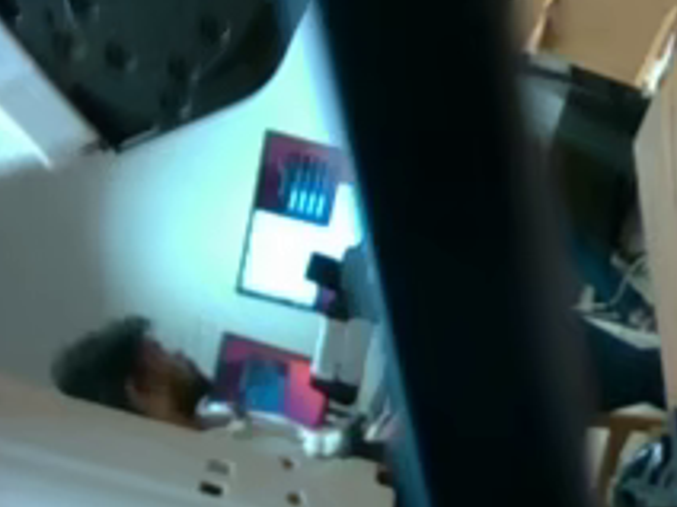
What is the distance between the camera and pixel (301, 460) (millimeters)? Approximately 401 mm.
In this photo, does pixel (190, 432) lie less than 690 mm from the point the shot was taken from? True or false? True.
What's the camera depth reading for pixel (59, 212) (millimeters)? Approximately 3603 mm.
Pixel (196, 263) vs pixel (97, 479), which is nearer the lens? Pixel (97, 479).
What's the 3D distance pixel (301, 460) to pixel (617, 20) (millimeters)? Approximately 585 mm.
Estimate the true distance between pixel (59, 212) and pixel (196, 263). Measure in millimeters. Approximately 438 mm.
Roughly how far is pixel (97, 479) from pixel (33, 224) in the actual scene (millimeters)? Approximately 3333 mm.
